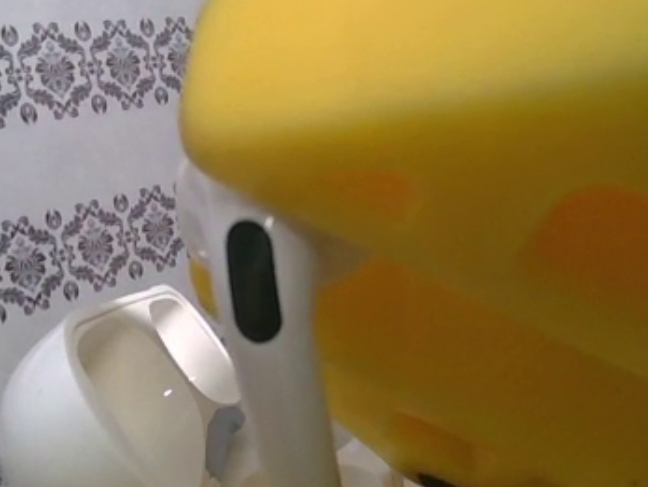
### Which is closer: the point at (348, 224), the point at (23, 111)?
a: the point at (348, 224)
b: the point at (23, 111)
a

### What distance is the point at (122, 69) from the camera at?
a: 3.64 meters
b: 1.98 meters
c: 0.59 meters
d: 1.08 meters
c

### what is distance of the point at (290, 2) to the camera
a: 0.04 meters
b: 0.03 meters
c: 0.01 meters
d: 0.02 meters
a

